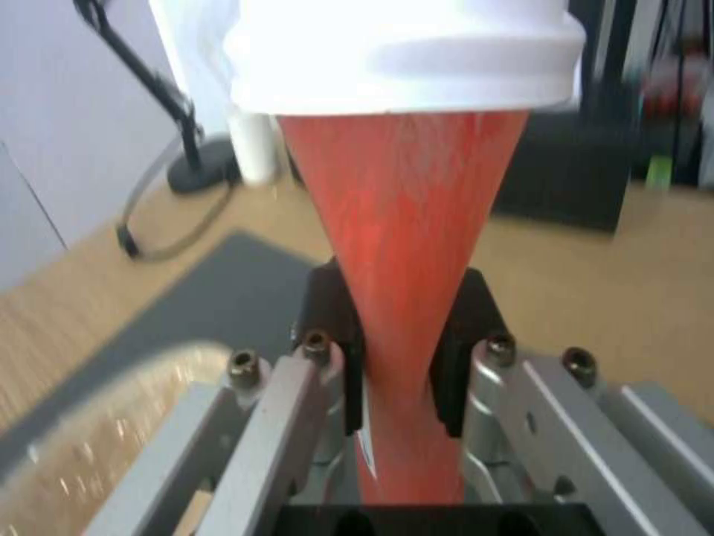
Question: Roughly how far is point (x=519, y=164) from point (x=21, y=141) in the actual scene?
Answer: 35.6 inches

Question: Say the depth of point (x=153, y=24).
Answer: It's about 35.4 inches away.

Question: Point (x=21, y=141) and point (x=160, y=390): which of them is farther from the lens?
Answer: I'd go with point (x=21, y=141).

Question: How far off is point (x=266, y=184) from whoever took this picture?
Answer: Maybe 23.7 inches.

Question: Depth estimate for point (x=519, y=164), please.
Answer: I'd say 15.8 inches.

